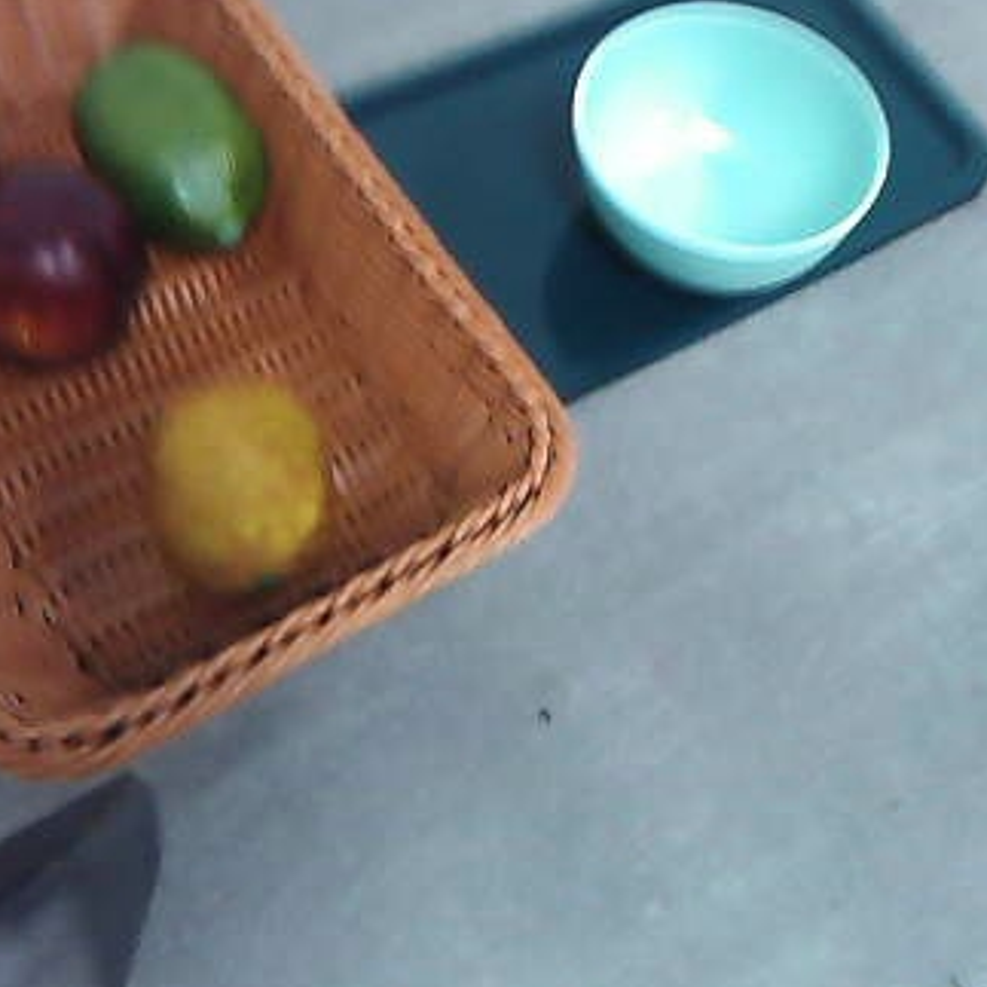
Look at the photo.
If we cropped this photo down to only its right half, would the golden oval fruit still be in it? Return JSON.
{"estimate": "no"}
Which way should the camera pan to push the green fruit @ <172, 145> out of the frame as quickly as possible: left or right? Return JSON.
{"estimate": "right"}
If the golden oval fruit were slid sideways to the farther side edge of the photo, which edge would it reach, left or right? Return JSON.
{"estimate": "right"}
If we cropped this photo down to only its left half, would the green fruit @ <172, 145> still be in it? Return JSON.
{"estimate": "yes"}
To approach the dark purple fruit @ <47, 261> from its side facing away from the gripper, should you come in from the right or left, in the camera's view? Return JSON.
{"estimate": "left"}
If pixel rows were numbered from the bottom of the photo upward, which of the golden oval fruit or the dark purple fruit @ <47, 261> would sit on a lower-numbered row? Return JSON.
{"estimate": "the golden oval fruit"}
